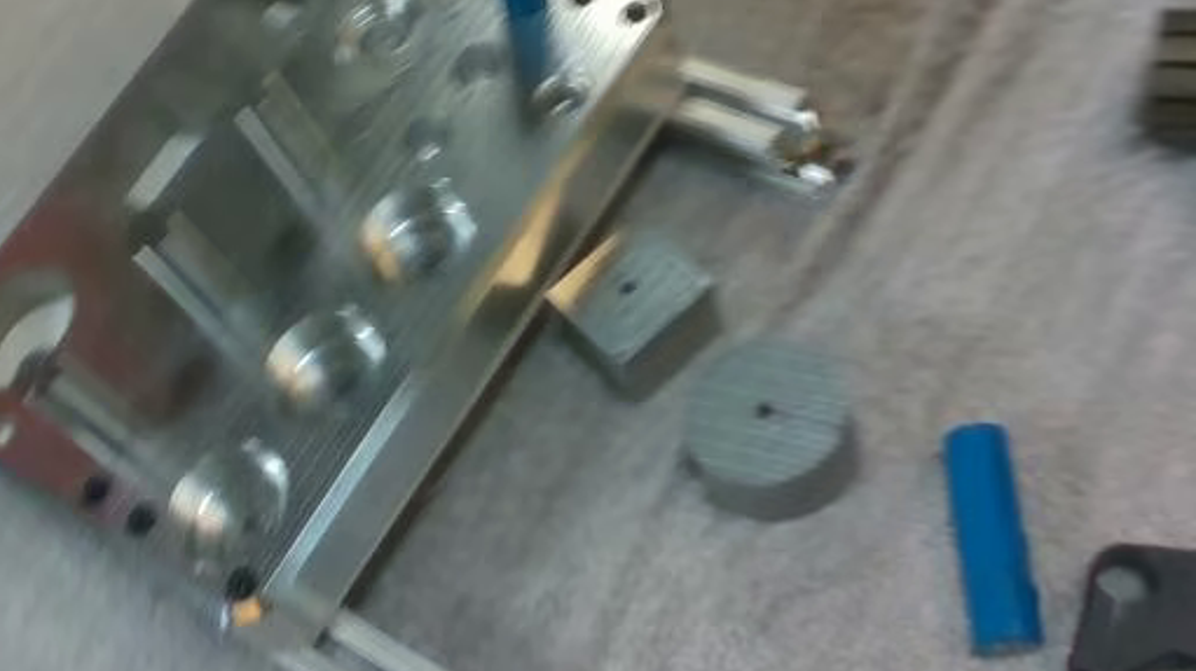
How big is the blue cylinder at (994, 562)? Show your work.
True size ≈ 6.7 cm
Edges: (973, 423), (1009, 654)
Size in the image = √((1009 − 973)² + (654 − 423)²) = 234 px
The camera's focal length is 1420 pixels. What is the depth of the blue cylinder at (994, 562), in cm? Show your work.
Depth = focal length × true size ÷ size in the image = 1420 × 6.7 ÷ 234 = 40.7 cm
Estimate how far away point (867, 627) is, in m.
0.41
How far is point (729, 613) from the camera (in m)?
0.43
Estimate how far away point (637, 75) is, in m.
0.47
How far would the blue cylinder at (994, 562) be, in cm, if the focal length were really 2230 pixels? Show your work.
Depth = focal length × true size ÷ size in the image = 2230 × 6.7 ÷ 234 = 63.9 cm
